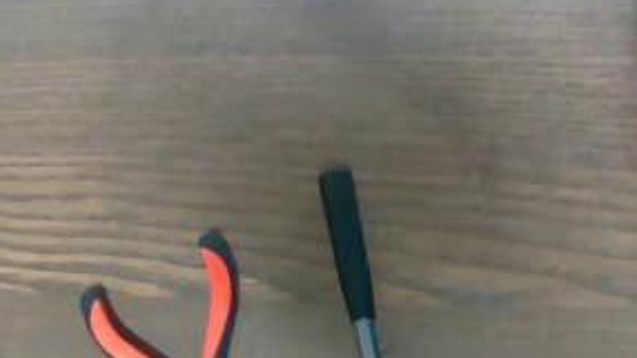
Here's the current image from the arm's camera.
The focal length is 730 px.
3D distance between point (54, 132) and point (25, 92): 35 mm
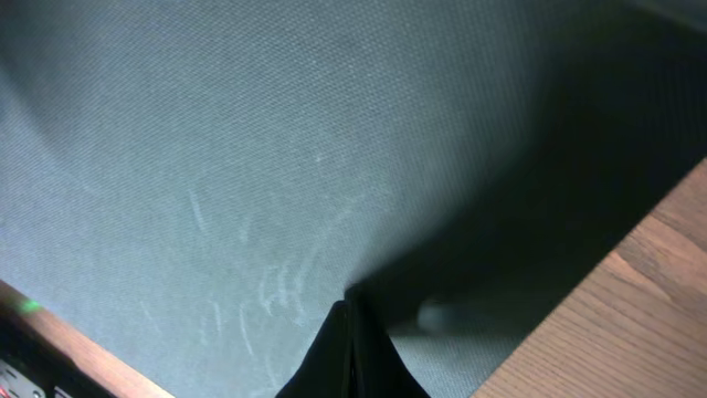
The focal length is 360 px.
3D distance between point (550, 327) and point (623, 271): 41 mm
